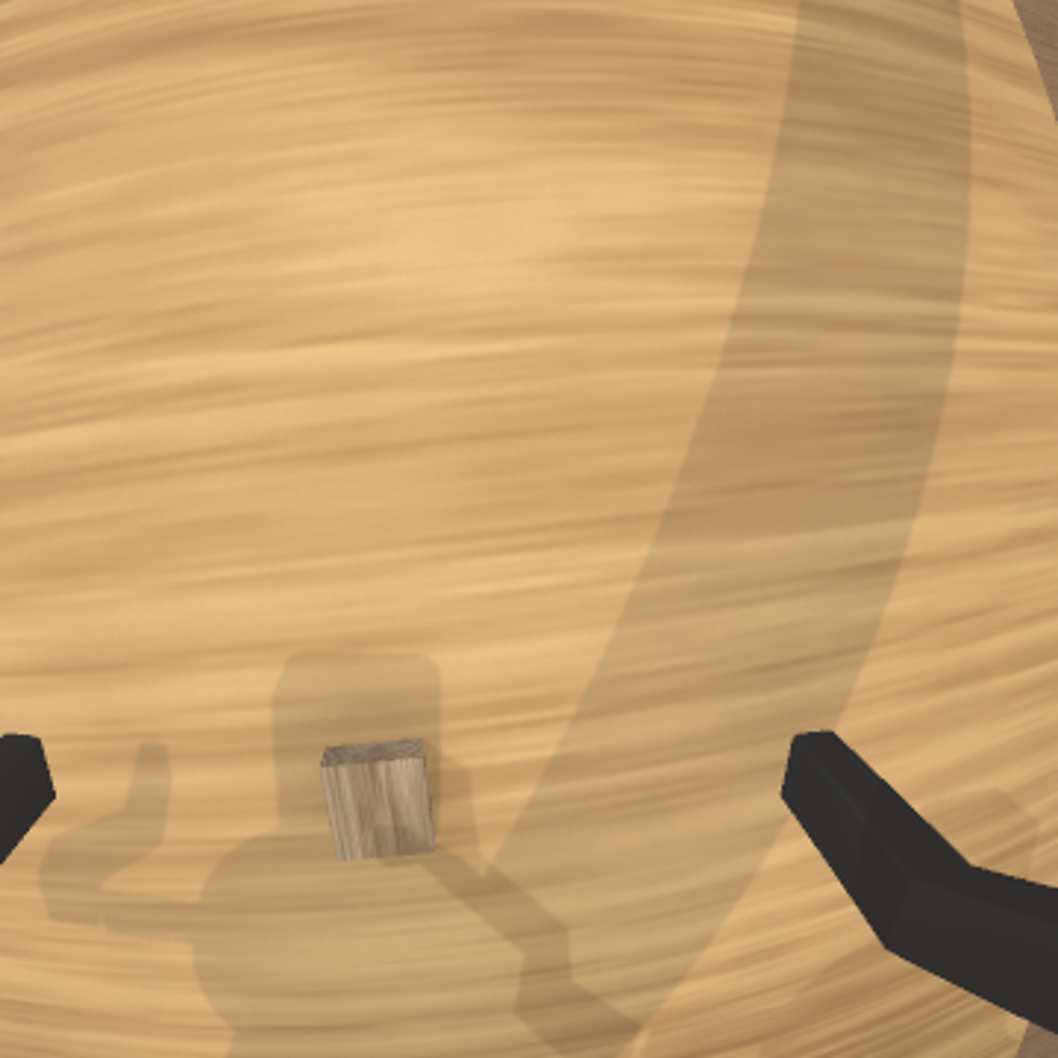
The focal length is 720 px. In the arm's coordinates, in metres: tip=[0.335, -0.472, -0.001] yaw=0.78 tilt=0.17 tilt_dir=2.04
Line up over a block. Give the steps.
Block: at (377, 800)
Spot straight below the gripper: (408, 656)
Offset right in the image ≈ -0.006 m
Offset up in the image ≈ -0.028 m
Image right, in the arm's axes = (cos(yaw), sin(yaw)) = (cos(0.78), sin(0.78)) = (0.711, 0.703)
Image up, in the arm's axes = (-sin(yaw), cos(yaw)) = (-0.703, 0.711)
Move = offset right × image right + offset up × image up = -0.006 × (0.711, 0.703) + (-0.028) × (-0.703, 0.711) = (0.015, -0.024) m
Target = tip + move = (0.335, -0.472) + (0.015, -0.024) = (0.350, -0.496) m
Distance to move = √(0.015² + (-0.024)²) = 0.028 m
Lined up to begin with (within 0.02 m)? 0.028 ≥ 0.02, so no
